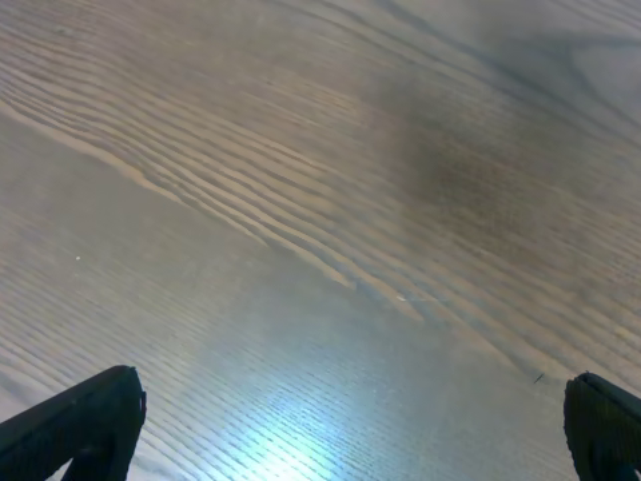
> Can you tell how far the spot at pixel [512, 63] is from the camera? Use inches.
13.6
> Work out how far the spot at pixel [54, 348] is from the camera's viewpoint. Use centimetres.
36.6
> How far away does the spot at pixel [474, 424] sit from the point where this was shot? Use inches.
12.0
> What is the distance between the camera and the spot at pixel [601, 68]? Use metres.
0.333
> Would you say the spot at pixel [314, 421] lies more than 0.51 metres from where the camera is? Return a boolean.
False
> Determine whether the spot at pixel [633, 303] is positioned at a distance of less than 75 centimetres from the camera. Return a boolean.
True
